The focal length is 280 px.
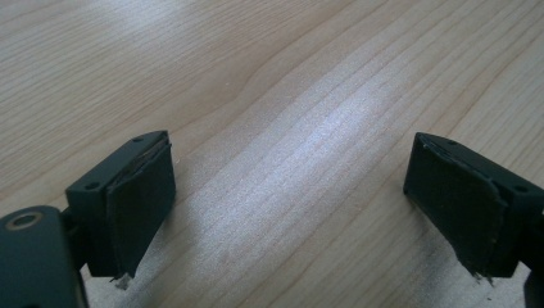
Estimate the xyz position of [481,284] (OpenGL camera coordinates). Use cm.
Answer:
(6.9, -4.3, -9.1)

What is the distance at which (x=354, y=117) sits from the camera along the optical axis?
0.115 m

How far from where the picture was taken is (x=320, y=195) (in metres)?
0.102

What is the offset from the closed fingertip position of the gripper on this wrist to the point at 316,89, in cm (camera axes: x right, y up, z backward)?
(0.9, 3.0, -0.9)

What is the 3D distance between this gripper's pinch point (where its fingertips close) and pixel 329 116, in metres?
0.023

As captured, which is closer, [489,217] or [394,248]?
[489,217]

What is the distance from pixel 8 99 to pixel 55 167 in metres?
0.041

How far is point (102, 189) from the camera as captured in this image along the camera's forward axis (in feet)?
0.199

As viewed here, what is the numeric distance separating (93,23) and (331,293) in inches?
6.16

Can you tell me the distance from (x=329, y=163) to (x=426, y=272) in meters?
0.049

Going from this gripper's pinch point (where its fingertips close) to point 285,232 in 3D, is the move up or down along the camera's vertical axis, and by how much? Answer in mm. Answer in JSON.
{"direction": "down", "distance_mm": 25}

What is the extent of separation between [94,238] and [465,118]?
137mm

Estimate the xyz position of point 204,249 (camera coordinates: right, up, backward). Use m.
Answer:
(-0.023, -0.032, -0.093)

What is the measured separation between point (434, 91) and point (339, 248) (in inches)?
3.21

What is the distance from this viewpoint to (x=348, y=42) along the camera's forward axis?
132mm

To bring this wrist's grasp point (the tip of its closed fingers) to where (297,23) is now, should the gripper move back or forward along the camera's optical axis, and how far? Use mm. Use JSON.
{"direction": "forward", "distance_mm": 24}

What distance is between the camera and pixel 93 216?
6.1 cm

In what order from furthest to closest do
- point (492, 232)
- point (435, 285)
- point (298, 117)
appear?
point (298, 117), point (435, 285), point (492, 232)

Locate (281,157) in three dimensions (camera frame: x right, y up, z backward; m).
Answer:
(0.004, -0.001, -0.107)

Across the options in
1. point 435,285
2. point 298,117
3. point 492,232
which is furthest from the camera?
point 298,117

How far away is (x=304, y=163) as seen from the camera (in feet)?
0.350

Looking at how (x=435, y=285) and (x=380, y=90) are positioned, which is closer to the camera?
(x=435, y=285)

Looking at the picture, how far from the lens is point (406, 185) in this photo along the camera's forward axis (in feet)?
0.336

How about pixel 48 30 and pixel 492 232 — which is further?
pixel 48 30

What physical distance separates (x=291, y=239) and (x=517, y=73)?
129mm

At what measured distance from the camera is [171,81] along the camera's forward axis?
0.120 meters

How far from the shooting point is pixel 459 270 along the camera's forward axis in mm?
93
